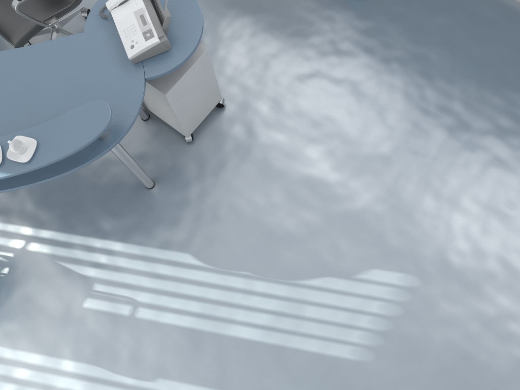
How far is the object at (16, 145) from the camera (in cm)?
195.9
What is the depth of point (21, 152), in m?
1.97
